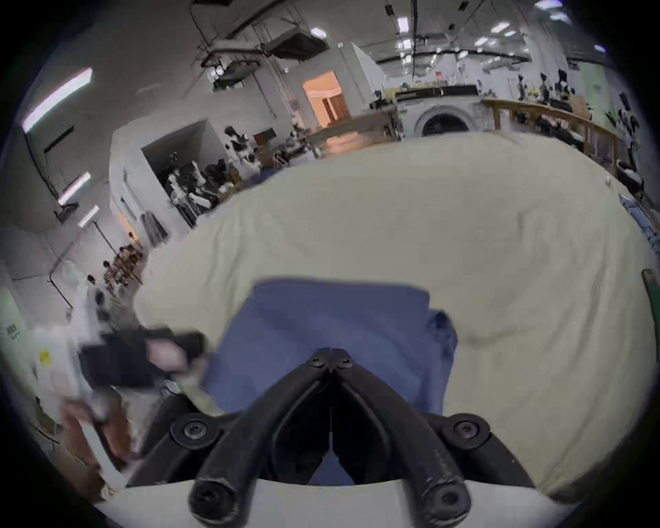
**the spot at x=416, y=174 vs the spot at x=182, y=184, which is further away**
the spot at x=182, y=184

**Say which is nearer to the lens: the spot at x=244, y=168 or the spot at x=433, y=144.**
the spot at x=433, y=144

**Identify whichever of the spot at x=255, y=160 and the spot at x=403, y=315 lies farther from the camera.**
the spot at x=255, y=160

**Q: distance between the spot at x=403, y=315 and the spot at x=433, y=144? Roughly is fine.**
~0.7 m

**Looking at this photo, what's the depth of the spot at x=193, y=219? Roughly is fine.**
~3.3 m

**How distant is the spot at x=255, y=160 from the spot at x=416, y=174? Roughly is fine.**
~4.0 m

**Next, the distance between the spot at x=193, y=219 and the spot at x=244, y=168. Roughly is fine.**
~1.5 m

